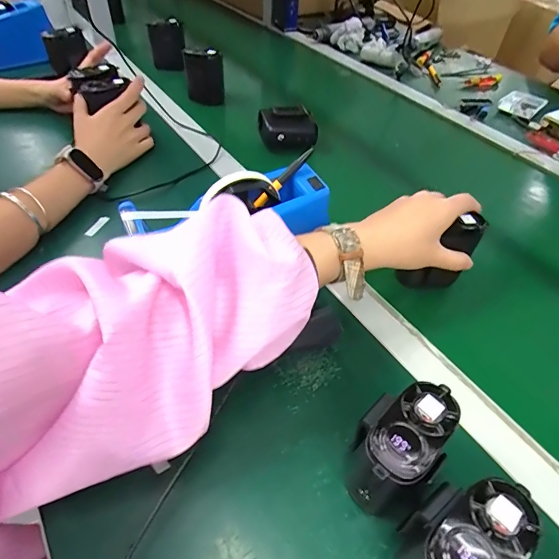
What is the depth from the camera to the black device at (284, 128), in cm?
61.9
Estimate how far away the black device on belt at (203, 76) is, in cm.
71.8
